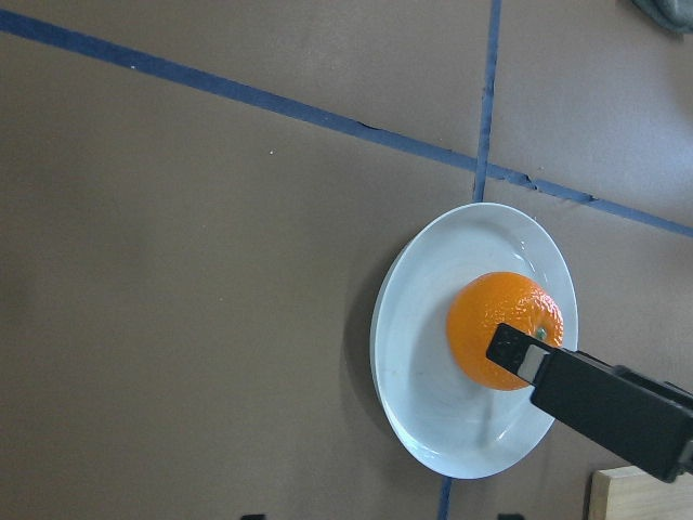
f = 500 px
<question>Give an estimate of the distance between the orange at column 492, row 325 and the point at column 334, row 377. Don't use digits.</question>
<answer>four inches</answer>
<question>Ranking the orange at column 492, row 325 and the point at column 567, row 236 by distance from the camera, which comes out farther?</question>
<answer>the point at column 567, row 236</answer>
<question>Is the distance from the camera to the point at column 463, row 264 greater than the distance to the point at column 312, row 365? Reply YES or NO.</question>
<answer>YES</answer>
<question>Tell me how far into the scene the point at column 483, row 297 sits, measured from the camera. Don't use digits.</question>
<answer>thirteen inches</answer>
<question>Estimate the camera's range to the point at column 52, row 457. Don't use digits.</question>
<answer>nine inches</answer>
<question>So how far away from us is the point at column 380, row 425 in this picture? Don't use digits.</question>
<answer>thirteen inches</answer>
